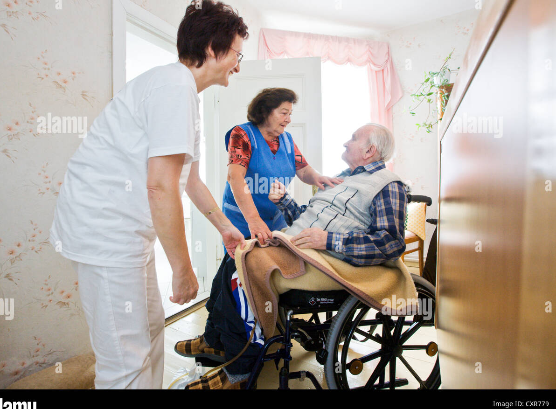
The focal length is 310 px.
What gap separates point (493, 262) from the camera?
1.22ft

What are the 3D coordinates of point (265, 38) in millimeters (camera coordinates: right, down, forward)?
(-152, -1918, 3573)

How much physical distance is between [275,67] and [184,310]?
216 centimetres

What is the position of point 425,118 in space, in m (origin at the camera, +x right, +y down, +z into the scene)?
(1.88, -1.10, 3.99)

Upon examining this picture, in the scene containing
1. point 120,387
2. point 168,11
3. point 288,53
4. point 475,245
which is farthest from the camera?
point 288,53

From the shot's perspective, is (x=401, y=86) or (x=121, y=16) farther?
(x=401, y=86)

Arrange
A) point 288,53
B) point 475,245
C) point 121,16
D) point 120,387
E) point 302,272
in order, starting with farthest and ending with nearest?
point 288,53 → point 121,16 → point 302,272 → point 120,387 → point 475,245

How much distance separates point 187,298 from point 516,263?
31.8 inches

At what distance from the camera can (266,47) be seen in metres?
3.58

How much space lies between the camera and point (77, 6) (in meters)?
1.61

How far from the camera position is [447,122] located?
2.78 ft

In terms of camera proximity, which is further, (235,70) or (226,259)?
(226,259)

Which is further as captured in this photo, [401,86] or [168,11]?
[401,86]

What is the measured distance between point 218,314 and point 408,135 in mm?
3722

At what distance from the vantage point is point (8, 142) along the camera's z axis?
1.36 meters

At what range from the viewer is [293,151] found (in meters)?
1.78

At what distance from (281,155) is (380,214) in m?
0.71

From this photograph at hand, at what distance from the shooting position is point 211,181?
9.45 feet

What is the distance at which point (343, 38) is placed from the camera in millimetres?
3936

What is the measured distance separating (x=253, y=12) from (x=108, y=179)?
335 centimetres

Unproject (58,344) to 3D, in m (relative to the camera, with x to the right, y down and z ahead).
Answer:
(-1.12, 0.71, 1.52)

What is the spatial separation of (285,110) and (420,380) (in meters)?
1.40

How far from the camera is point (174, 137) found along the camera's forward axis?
0.76 metres
